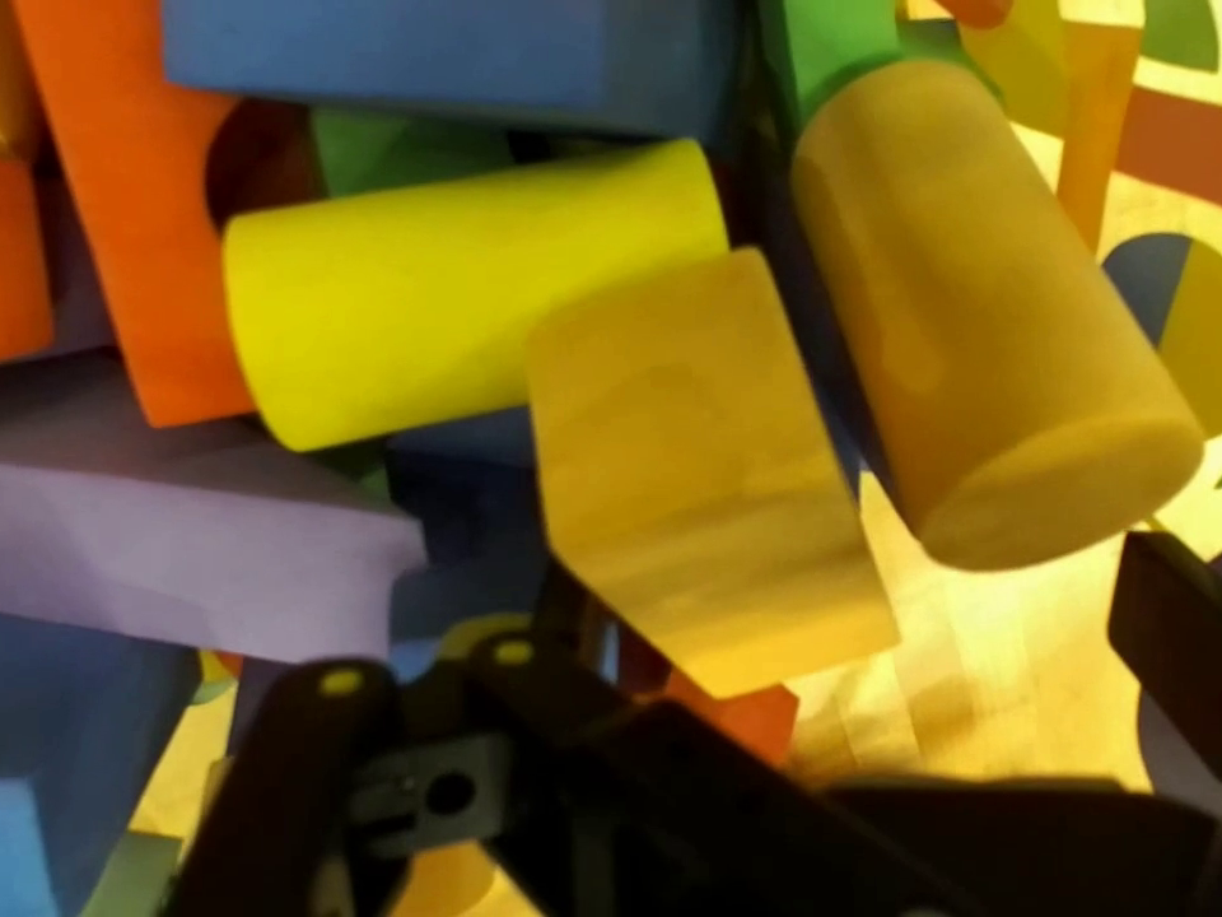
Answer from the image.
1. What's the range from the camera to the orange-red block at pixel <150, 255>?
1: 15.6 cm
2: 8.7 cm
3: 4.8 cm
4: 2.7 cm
1
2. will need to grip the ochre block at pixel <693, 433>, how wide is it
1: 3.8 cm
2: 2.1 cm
1
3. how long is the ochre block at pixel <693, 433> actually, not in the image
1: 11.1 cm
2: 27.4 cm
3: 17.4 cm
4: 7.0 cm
4
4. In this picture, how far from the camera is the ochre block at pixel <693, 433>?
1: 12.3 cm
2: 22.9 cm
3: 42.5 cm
1
